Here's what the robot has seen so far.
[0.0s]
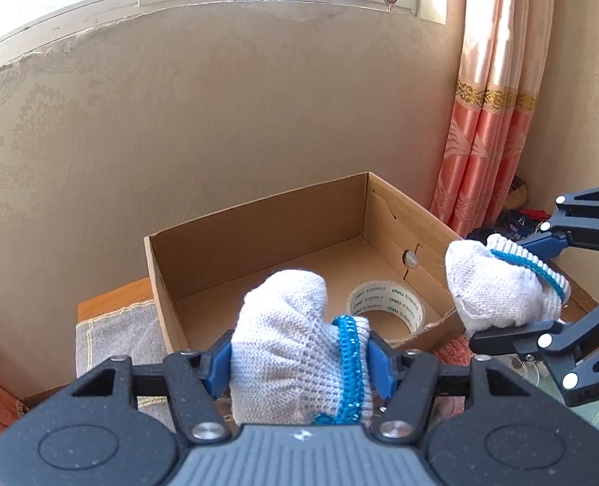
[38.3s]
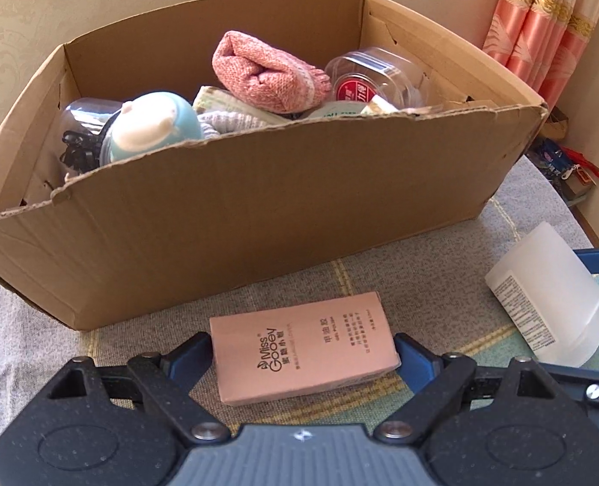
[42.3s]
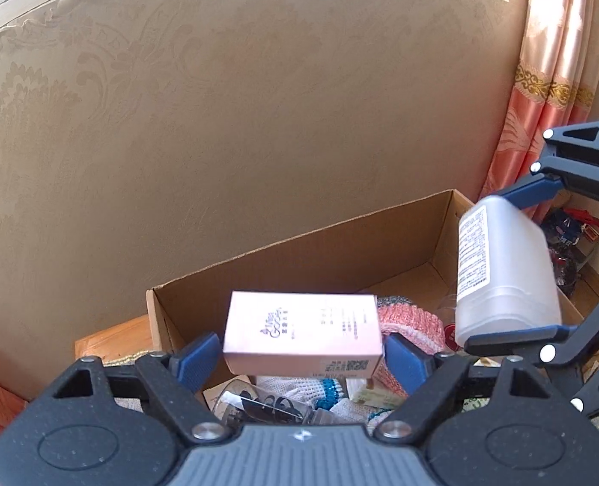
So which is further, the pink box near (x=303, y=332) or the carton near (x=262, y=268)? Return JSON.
{"answer": "carton"}

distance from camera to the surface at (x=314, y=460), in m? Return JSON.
{"answer_m": 0.043}

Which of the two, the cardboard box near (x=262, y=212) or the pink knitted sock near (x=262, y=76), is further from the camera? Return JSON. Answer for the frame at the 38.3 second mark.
{"answer": "pink knitted sock"}

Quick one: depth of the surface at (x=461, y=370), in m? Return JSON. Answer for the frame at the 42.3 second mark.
{"answer_m": 0.081}

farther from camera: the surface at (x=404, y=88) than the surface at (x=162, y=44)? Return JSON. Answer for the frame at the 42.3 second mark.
{"answer": true}

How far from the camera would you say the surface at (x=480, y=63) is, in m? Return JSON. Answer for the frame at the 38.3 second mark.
{"answer_m": 0.160}

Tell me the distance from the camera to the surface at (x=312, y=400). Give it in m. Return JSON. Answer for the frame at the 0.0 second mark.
{"answer_m": 0.108}

